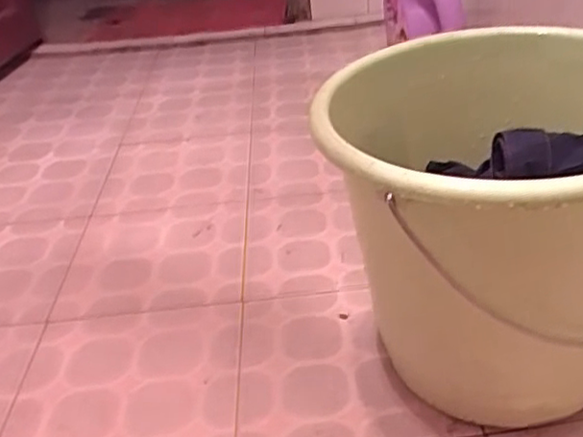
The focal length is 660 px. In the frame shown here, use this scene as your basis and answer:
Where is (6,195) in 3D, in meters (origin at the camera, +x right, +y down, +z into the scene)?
(-0.455, -0.037, 1.100)

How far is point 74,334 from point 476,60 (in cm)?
56.4

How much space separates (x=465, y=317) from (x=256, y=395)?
0.283 meters

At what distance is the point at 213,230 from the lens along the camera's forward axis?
3.206ft

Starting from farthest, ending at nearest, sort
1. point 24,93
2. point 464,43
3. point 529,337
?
point 24,93
point 464,43
point 529,337

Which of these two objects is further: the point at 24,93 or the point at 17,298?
the point at 24,93

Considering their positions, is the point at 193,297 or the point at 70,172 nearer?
the point at 193,297

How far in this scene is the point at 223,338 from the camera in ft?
2.591

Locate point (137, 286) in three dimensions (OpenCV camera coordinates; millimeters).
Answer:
(-201, 90, 888)

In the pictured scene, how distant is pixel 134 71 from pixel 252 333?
0.924 meters

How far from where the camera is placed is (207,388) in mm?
728

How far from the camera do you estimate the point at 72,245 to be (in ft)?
3.244

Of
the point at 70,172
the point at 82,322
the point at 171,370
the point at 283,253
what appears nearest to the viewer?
the point at 171,370

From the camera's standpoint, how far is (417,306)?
559 millimetres

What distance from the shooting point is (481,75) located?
0.689 meters

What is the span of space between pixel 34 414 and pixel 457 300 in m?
0.477

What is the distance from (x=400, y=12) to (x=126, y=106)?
22.31 inches

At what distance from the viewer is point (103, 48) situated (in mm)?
1594

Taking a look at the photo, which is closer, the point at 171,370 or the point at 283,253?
the point at 171,370

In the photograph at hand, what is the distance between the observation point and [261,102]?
138.6cm

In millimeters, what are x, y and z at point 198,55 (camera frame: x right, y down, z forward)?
(-219, -388, 1592)

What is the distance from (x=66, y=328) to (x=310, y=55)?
975mm

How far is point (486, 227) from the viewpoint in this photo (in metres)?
0.442
